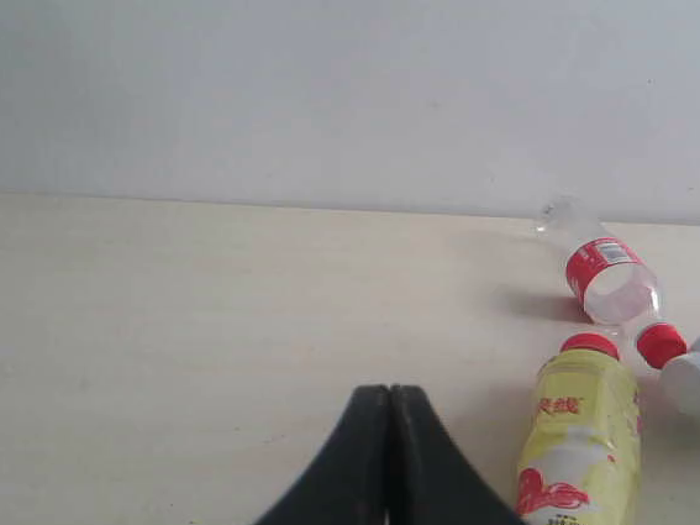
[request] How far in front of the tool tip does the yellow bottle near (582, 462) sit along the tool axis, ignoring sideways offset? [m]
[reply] Something like 0.153 metres.
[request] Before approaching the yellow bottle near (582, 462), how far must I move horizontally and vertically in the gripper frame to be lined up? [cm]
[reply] Shift 9.6 centimetres right and 12.7 centimetres down.
